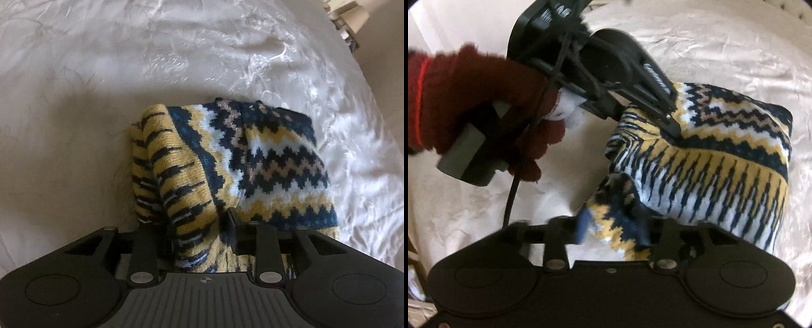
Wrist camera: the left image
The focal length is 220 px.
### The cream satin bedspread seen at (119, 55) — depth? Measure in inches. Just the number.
6.8

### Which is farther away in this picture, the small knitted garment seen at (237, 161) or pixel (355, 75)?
pixel (355, 75)

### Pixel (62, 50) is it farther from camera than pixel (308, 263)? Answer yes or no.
Yes

